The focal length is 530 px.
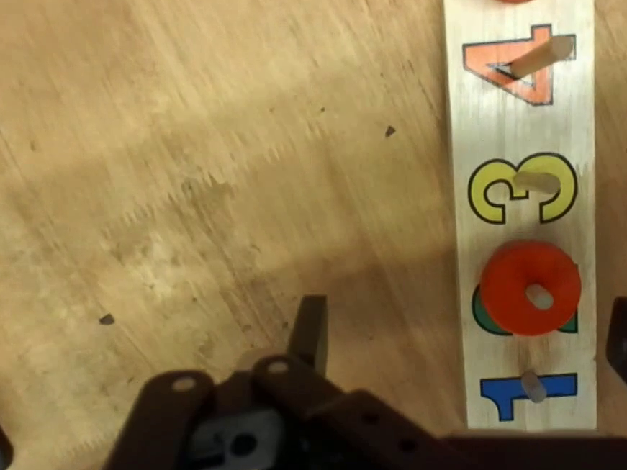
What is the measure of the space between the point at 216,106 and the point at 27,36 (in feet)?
0.251

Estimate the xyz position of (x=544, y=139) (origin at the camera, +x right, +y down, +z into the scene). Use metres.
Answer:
(0.089, -0.037, 0.196)

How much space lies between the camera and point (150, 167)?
221mm

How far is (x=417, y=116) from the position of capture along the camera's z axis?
0.205 metres

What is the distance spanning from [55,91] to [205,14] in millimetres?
67

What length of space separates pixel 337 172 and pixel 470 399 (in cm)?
11.0

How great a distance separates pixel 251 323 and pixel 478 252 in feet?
0.325

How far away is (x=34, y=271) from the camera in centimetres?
23.5

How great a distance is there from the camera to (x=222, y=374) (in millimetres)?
233

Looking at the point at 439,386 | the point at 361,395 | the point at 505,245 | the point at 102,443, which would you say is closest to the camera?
the point at 361,395

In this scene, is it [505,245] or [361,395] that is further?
[505,245]

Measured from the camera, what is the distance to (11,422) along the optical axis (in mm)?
248

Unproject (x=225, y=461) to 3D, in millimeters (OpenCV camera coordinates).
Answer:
(-18, 48, 114)

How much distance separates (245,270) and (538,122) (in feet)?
0.429

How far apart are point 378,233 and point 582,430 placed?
121mm

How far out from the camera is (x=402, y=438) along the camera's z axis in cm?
8.4

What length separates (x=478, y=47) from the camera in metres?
0.195

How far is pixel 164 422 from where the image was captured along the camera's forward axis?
9.8 centimetres

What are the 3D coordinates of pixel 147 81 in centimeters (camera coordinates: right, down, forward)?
(-6.4, -6.0, 21.6)

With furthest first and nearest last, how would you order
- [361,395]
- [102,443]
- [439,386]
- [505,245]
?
[102,443], [439,386], [505,245], [361,395]

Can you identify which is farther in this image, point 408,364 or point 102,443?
point 102,443

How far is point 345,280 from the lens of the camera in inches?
8.64
